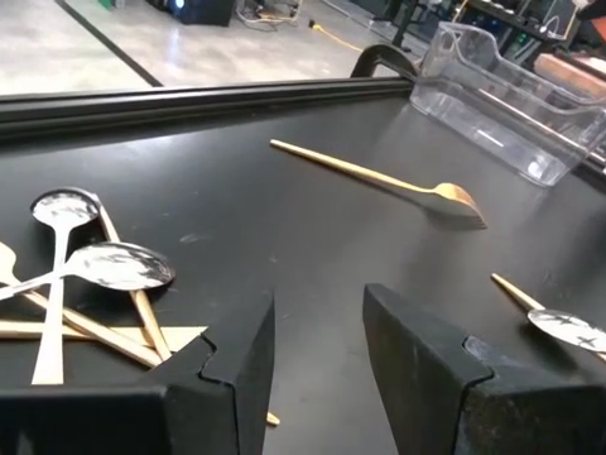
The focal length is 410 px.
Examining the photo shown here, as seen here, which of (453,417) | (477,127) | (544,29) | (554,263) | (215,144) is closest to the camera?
(453,417)

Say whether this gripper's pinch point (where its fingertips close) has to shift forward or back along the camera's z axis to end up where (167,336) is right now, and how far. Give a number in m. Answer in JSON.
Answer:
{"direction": "forward", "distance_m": 0.077}

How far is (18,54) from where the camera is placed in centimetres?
190.5

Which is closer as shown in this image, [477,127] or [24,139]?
[24,139]

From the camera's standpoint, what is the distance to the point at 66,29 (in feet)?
7.487

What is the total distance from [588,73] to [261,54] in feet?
6.970

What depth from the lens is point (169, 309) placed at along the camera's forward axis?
20.2 centimetres

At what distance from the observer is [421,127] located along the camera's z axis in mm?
539

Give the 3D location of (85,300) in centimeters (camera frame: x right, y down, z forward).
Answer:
(-10.4, 3.5, 19.0)

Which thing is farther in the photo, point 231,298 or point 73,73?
point 73,73

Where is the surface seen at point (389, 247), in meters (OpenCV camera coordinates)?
(0.064, 0.015, 0.311)

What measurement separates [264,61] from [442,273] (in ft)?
9.755

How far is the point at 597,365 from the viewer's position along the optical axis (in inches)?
11.32

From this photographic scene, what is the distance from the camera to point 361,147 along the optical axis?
0.430 metres

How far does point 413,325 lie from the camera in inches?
3.15

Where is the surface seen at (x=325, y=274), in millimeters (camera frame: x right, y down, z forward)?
(14, 30, 262)

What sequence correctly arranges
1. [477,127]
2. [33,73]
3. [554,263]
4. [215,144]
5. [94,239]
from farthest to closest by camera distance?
[33,73]
[477,127]
[554,263]
[215,144]
[94,239]

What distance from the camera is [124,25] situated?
2.622 metres

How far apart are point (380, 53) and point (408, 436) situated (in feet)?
2.117

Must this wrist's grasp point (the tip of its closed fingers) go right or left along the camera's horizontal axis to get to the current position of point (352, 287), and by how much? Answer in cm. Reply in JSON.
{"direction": "right", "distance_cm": 2.7}

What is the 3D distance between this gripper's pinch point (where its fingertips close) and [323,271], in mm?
156

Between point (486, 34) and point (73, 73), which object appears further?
point (73, 73)

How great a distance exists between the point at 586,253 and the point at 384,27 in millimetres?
5068

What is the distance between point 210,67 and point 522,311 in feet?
8.529

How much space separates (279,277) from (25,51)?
237.2 centimetres

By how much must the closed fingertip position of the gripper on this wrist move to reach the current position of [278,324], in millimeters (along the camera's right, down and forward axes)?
(-18, 32, 109)

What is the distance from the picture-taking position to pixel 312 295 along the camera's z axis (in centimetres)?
24.4
